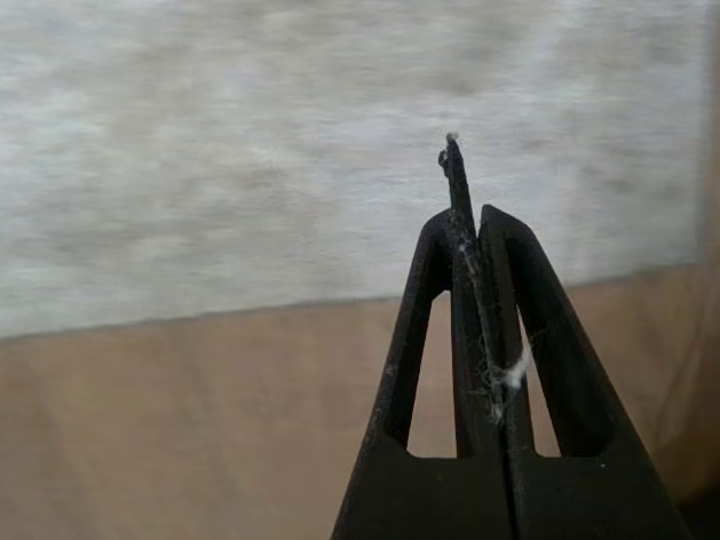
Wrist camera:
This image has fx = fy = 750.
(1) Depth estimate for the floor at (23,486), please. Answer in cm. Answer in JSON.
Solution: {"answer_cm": 62.4}
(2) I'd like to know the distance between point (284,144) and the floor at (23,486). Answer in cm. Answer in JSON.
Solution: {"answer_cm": 37.8}
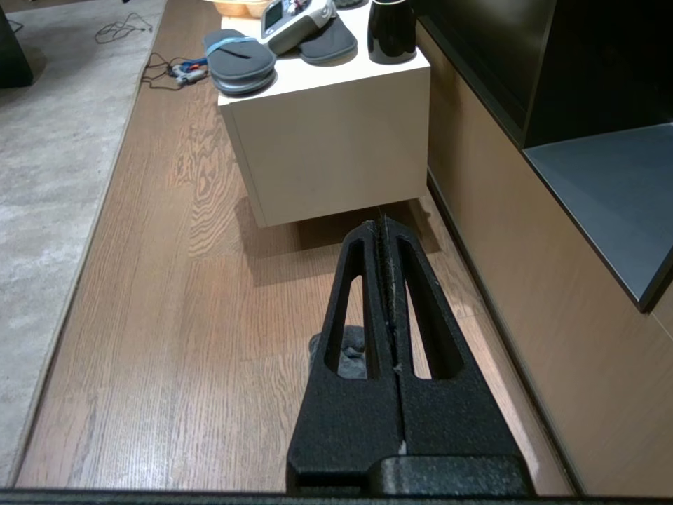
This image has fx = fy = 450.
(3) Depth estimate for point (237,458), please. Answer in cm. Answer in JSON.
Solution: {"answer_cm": 75.2}
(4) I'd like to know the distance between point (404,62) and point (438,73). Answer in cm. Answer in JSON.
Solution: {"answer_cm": 14.1}
